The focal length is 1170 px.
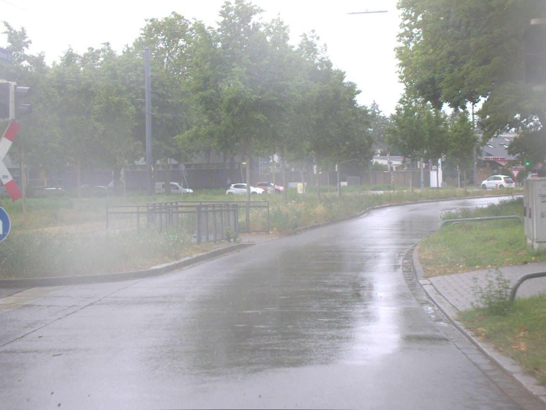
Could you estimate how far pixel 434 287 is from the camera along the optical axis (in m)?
17.0

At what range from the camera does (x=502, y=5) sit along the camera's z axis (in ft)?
139

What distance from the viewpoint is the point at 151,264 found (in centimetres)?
2010

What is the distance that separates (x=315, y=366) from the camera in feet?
31.9

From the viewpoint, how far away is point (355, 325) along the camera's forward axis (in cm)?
1277

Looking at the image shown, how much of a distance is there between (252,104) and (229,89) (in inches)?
75.5

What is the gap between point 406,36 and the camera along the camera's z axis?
62466 millimetres

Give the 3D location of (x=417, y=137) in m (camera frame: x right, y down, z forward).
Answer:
(9.32, -4.30, 75.58)

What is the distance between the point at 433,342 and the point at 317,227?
25.1 meters

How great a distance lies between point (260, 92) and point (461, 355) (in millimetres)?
25576

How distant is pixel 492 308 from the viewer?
1237 cm

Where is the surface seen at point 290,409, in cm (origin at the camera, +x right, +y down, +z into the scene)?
(12, 137, 787)

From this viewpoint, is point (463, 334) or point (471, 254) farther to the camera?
point (471, 254)

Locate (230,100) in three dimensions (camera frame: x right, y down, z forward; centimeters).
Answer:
(-136, -328, 3710)

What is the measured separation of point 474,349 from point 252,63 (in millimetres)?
26251

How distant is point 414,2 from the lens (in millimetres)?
59640

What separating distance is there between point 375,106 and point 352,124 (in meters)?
7.06

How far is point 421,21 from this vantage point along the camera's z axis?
6136cm

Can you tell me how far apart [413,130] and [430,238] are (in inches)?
1926

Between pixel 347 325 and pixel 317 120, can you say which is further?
pixel 317 120

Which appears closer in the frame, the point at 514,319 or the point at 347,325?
the point at 514,319

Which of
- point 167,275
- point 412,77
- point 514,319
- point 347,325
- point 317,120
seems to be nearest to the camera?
point 514,319

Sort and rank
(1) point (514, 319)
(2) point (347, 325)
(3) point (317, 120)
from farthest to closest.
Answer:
(3) point (317, 120)
(2) point (347, 325)
(1) point (514, 319)
